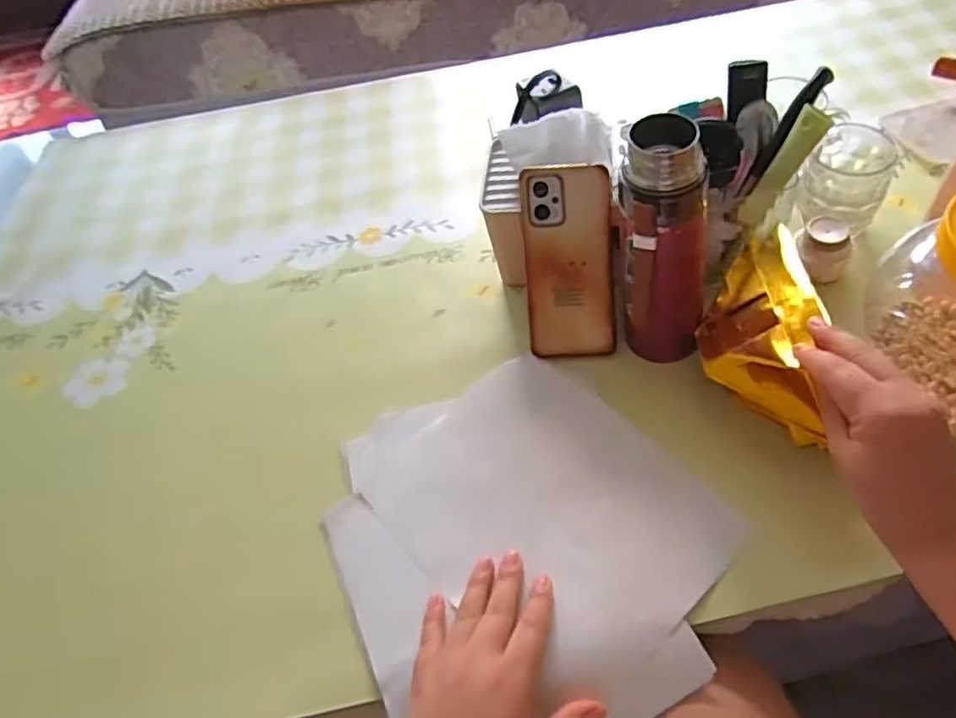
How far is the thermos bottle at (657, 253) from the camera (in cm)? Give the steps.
Edge pixels: (660, 113), (667, 362)
Real span parallel to the image plane ≈ 19.0 cm
Span in the image = √((667 - 660)² + (362 - 113)²) = 249 px
Focal length ≈ 680 px
Distance = focal length · real span / span in the image = 680 · 19.0 / 249 = 51.9 cm
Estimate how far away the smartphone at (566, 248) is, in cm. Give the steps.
Edge pixels: (564, 165), (573, 356)
Real span parallel to the image plane ≈ 16.3 cm
Span in the image = √((573 - 564)² + (356 - 165)²) = 191 px
Distance = focal length · real span / span in the image = 680 · 16.3 / 191 = 58.0 cm
